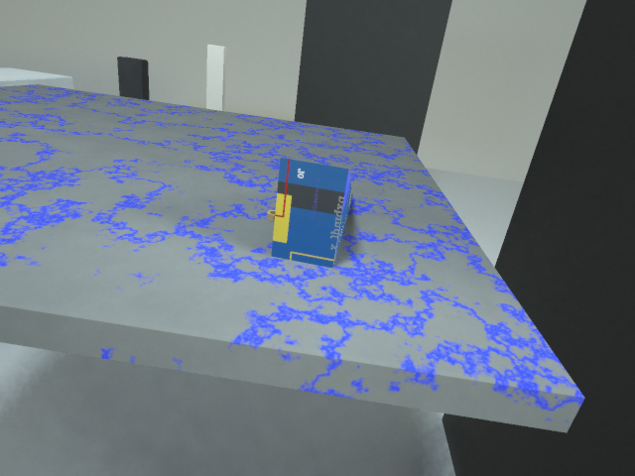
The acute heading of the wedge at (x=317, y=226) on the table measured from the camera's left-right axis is 81°.
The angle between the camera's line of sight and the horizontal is 24°.
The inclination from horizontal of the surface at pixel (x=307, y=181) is 90°.
